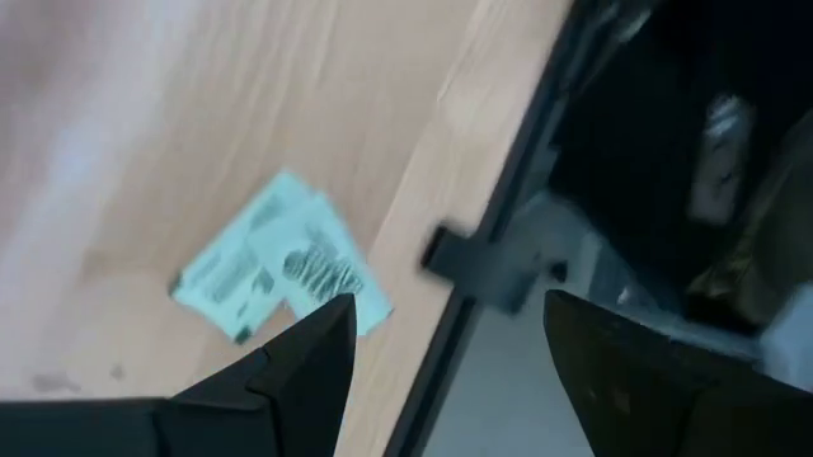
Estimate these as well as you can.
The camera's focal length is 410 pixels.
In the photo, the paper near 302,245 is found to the left of the gripper.
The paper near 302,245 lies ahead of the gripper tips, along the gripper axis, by 6.7 centimeters.
